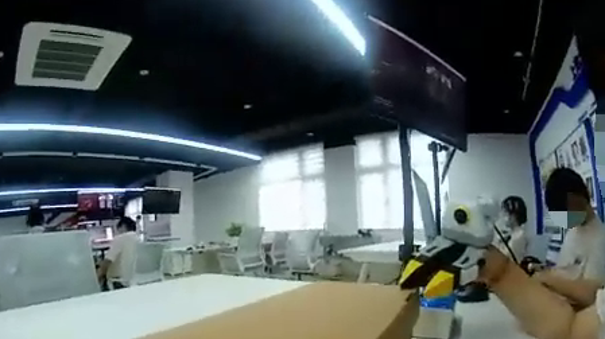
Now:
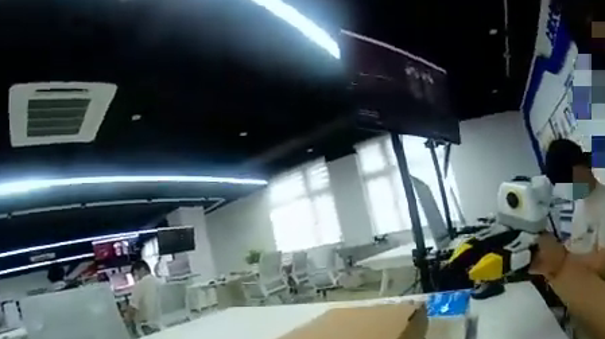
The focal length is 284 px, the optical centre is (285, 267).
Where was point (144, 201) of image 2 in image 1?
[136, 158]
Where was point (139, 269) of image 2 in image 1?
[120, 225]
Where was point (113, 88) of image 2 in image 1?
[127, 39]
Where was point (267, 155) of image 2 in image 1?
[265, 132]
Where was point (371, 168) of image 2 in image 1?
[367, 163]
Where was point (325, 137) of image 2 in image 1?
[327, 124]
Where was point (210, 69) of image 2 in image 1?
[227, 36]
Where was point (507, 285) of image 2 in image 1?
[490, 294]
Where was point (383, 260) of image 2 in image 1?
[366, 253]
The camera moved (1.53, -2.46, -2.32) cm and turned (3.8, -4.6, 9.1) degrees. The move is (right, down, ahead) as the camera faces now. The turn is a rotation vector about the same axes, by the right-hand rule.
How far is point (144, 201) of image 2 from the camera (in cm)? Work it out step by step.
Same point in image 1: (136, 158)
Lens distortion: too large to triangulate
Depth ~ 474.0 cm
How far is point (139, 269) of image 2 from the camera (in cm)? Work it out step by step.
Same point in image 1: (120, 225)
Lens distortion: too large to triangulate
Depth ~ 286.3 cm
